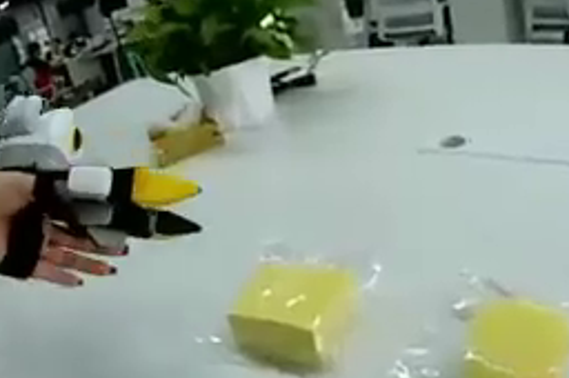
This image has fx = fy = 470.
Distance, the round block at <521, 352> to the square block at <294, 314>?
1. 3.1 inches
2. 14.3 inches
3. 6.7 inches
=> 3
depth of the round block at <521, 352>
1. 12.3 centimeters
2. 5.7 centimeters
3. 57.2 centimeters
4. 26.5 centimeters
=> 4
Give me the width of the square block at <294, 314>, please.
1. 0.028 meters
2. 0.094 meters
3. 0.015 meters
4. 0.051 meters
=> 2
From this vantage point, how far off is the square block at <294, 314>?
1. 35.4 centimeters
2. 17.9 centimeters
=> 1
